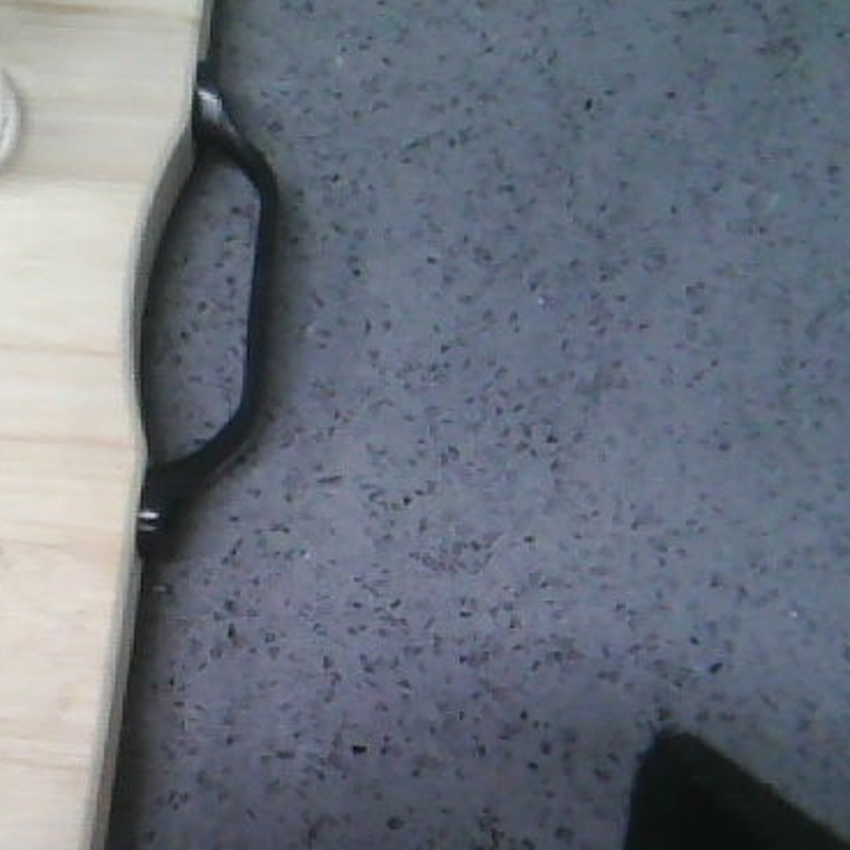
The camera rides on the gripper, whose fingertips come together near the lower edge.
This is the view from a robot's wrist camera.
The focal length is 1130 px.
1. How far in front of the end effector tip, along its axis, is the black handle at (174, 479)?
4.2 in
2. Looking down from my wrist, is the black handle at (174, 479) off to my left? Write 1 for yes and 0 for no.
1
